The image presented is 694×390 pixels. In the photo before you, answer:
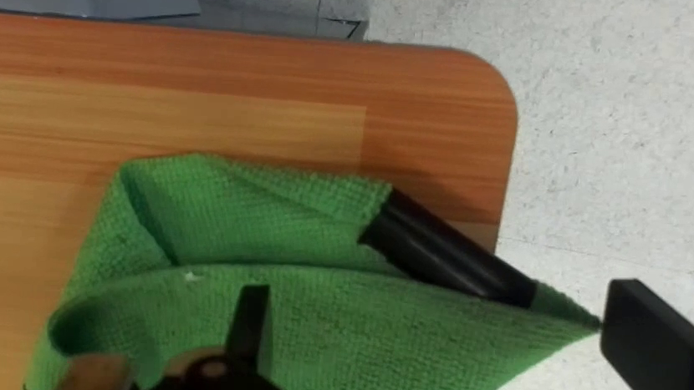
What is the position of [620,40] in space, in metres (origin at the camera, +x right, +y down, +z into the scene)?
(0.278, -0.157, 0.640)

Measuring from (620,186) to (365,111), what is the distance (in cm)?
58.8

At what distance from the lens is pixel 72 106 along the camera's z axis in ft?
0.570

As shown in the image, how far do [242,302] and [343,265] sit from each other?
0.040 meters

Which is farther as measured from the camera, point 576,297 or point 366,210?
point 576,297

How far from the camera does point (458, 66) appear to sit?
162 mm

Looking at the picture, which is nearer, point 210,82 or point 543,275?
point 210,82

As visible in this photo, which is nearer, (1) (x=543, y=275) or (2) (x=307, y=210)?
(2) (x=307, y=210)

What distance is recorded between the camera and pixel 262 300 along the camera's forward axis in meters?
0.141

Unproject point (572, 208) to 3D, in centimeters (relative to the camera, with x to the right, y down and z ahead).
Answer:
(25.2, 1.5, 68.9)

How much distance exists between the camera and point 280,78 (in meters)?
0.167

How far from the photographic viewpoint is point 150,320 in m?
0.175

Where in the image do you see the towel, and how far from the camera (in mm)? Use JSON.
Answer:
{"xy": [342, 337], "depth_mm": 165}

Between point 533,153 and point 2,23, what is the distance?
589 mm

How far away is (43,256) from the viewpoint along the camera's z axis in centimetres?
18.8

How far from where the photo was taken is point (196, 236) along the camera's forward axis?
179mm

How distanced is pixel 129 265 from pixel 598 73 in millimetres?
591

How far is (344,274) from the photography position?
16.3 cm
